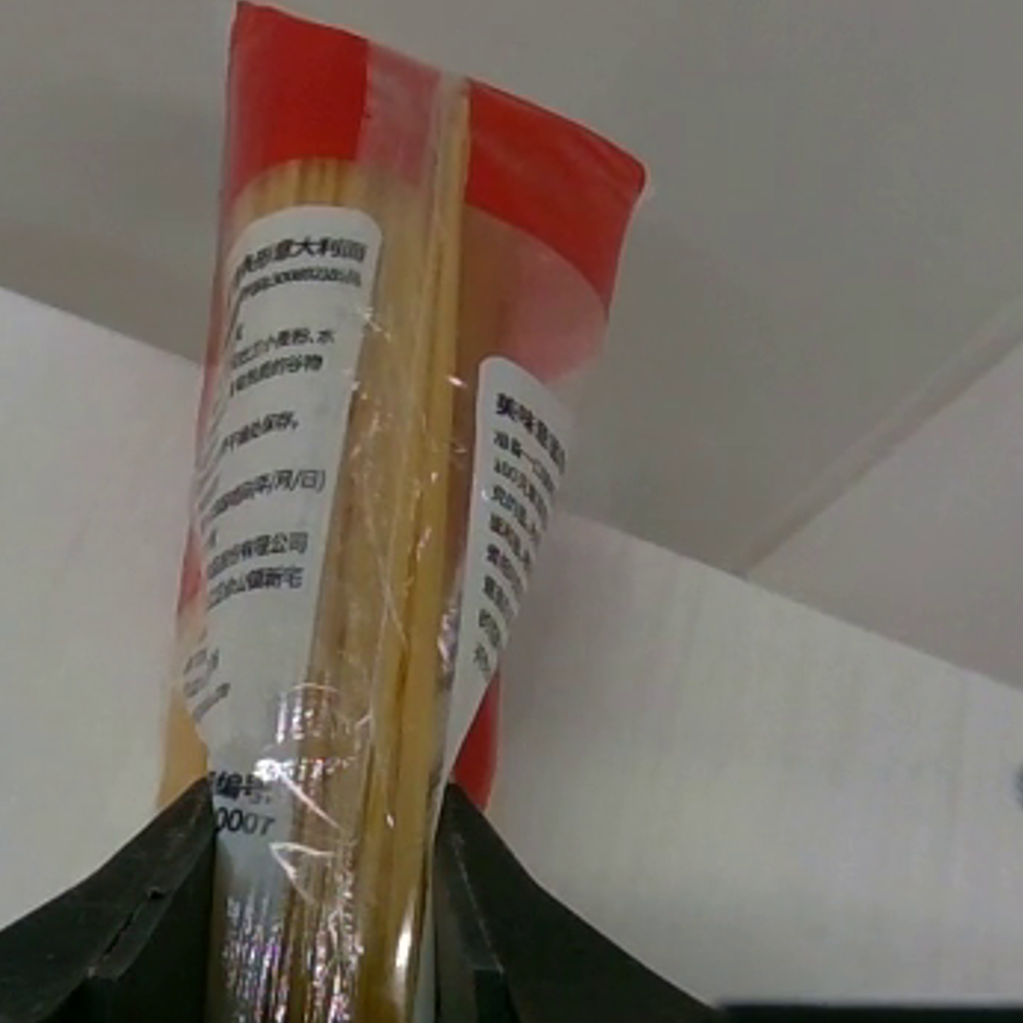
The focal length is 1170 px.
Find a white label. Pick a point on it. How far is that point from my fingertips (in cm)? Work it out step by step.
Where the fingertips would meet: at (329, 803), depth ≈ 14.9 cm
White label: at (300, 270), depth ≈ 14.2 cm
Ahead = object depth − fingertip depth = 14.2 − 14.9 = -0.7 cm
Right of the fingertips ≈ -0.3 cm
Down from the fingertips ≈ -6.6 cm
Distance = √(ahead² + right² + down²) = √((-0.7)² + (-0.3)² + (-6.6)²) = 6.6 cm
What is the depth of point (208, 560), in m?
0.14
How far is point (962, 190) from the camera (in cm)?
31.4
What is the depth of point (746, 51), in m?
0.28
